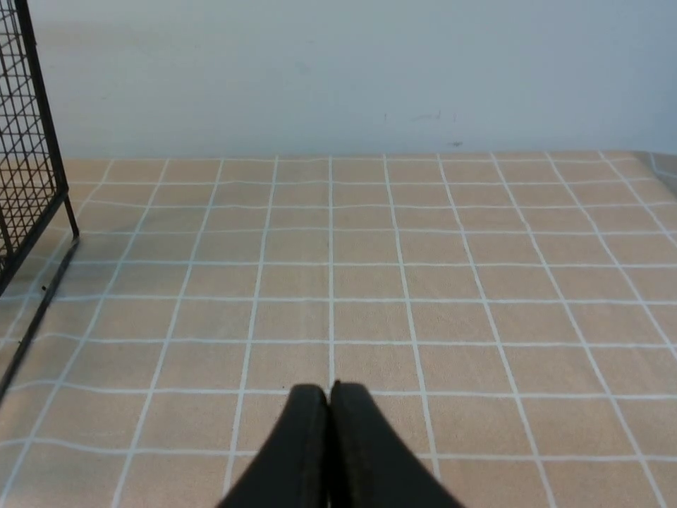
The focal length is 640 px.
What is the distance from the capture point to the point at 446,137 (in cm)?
63.3

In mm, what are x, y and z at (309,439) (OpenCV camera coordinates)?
(-4, 27, 91)

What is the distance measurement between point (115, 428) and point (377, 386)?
0.145 metres

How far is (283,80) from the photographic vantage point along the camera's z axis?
1.967ft

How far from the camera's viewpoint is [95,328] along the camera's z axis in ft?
1.321

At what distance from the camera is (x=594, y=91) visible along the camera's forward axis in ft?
1.998

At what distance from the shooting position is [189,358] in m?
0.380

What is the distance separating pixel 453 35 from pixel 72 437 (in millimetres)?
451

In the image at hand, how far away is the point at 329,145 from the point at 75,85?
24.8cm

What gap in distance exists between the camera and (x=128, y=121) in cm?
61.9

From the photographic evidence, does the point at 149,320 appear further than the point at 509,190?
No

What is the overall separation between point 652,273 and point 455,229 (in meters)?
0.140

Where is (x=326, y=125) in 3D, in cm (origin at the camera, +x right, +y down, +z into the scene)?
(-1.2, -12.5, 62.5)

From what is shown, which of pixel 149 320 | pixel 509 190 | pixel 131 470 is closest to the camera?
pixel 131 470

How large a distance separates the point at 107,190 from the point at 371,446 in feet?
1.714

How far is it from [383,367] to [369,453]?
0.293 meters

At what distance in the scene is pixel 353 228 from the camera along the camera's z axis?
20.03 inches

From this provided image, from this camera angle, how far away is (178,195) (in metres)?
0.554

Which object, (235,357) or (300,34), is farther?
(300,34)

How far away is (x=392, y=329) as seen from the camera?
0.406 metres

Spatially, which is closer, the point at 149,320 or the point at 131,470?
the point at 131,470

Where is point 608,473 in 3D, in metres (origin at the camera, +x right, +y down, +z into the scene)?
(0.132, 0.108, 0.319)

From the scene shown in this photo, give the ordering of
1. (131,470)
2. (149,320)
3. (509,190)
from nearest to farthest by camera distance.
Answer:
(131,470), (149,320), (509,190)
